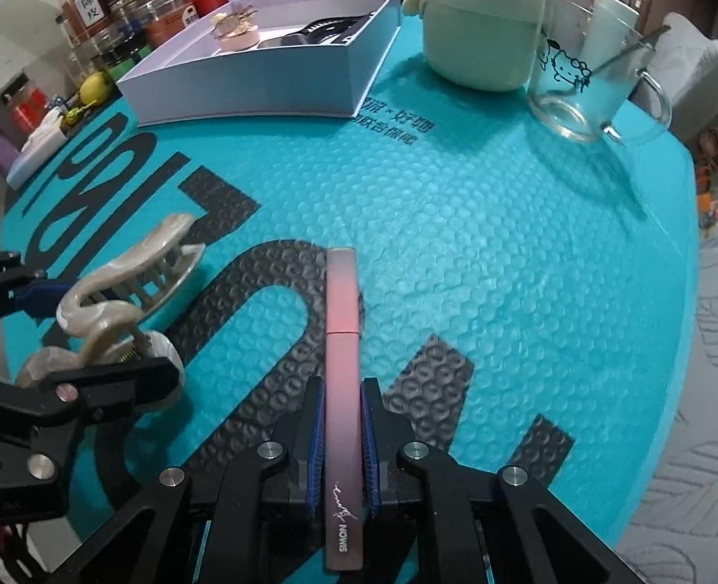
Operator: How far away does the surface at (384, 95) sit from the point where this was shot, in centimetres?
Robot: 22 cm
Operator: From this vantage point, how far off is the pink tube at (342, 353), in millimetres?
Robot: 121 mm
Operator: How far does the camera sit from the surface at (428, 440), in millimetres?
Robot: 119 mm
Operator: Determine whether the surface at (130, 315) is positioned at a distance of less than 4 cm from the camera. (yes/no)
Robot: no
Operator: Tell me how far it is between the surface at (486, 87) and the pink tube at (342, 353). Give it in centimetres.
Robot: 23 cm
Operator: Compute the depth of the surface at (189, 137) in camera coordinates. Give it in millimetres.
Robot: 213 mm
